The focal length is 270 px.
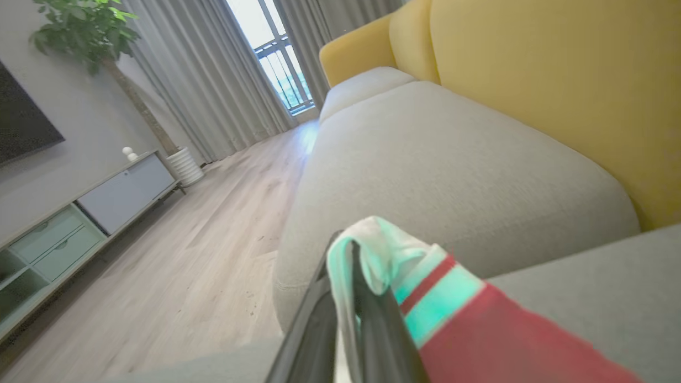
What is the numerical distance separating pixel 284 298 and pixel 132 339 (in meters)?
1.038

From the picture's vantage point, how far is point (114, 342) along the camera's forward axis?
1061 millimetres

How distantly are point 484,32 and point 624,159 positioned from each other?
0.491 m

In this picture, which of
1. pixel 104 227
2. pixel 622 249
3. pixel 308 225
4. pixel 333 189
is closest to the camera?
pixel 622 249

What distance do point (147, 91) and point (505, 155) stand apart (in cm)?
385.5

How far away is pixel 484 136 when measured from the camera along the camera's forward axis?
0.534 metres

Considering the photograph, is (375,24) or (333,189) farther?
(375,24)

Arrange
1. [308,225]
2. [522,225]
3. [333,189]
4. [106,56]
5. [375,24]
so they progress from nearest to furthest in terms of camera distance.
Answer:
1. [522,225]
2. [308,225]
3. [333,189]
4. [375,24]
5. [106,56]

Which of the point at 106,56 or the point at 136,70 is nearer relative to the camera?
the point at 106,56

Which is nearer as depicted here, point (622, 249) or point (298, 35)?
point (622, 249)

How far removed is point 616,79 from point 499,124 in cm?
21.6

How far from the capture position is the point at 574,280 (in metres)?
0.219

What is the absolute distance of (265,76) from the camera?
3.292 meters

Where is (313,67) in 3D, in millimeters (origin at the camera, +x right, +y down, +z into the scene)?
(-304, -1406, 3222)

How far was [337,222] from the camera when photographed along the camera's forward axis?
1.528 feet

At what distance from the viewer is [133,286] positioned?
4.723ft

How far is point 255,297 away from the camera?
95.5 cm

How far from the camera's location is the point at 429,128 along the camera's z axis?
66.7 cm

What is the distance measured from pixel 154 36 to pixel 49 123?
162.2cm

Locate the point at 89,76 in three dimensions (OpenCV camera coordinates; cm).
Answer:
(-235.6, -108.3, 259.7)

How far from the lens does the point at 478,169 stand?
0.441 meters

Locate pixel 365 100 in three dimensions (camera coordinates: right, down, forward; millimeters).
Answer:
(112, -404, 1248)

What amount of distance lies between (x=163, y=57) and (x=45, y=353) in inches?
122.35
